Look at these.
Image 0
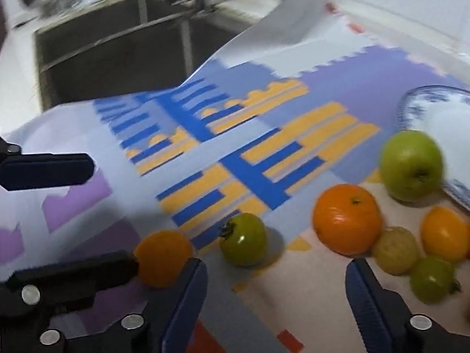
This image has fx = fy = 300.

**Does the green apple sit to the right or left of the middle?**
right

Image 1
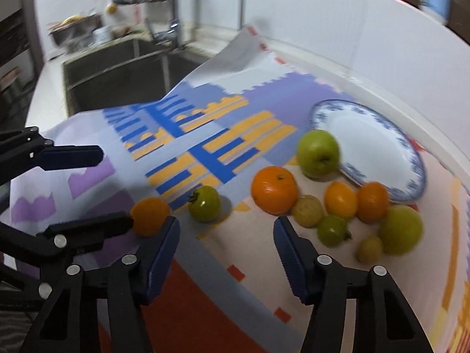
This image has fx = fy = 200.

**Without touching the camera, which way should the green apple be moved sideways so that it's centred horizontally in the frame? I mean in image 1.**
left

